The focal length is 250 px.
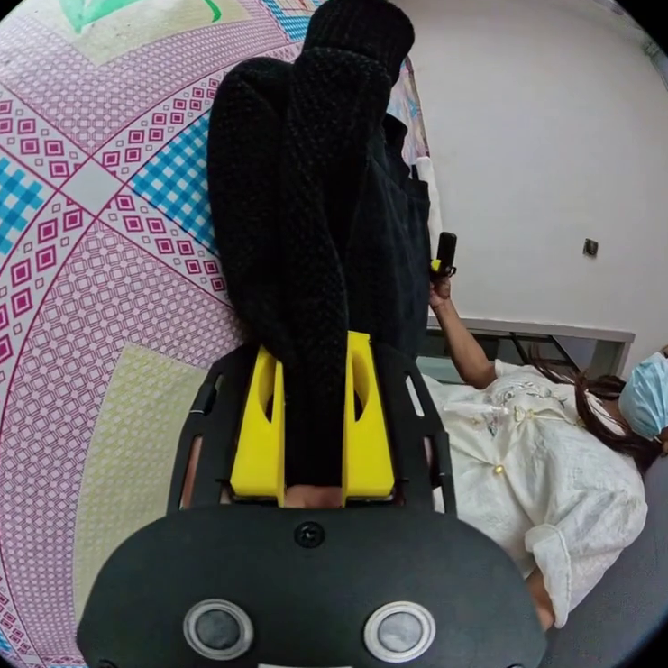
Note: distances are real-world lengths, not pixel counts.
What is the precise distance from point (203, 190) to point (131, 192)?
40 mm

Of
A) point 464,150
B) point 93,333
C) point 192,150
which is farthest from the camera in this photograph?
point 464,150

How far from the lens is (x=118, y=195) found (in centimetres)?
7.4

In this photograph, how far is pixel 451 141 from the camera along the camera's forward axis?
3.646ft

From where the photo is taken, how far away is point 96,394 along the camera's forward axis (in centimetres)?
7.4

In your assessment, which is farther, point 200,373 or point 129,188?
point 200,373

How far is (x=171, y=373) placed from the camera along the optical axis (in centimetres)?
10.9

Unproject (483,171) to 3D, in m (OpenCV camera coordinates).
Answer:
(0.848, -0.906, 1.114)

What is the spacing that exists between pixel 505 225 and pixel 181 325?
5.326 feet

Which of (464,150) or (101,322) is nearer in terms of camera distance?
(101,322)

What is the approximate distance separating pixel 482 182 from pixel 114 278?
163.5 centimetres

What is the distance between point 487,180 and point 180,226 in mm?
1604

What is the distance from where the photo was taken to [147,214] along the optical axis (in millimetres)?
88

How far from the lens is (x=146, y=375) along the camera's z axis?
9.6 centimetres

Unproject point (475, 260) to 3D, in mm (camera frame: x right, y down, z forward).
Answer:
(837, -430, 1337)

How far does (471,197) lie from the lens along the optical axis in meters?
1.20

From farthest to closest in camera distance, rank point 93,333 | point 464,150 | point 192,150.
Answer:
point 464,150 > point 192,150 > point 93,333

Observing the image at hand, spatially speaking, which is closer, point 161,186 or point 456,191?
point 161,186

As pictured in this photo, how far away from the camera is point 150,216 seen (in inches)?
3.51

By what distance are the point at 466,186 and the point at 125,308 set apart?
5.295ft

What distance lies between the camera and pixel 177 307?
0.11 m

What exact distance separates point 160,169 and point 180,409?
122mm

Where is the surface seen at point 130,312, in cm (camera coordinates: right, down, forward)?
(-8.7, -1.0, 8.7)
